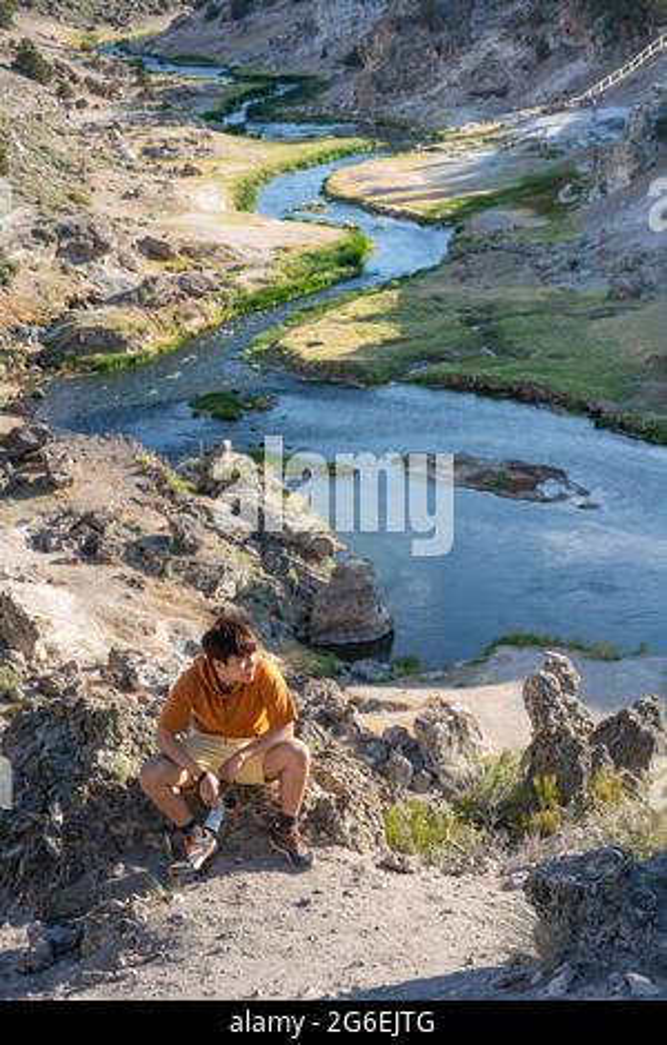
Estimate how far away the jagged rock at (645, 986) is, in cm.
829.7
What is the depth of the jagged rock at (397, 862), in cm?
1208.6
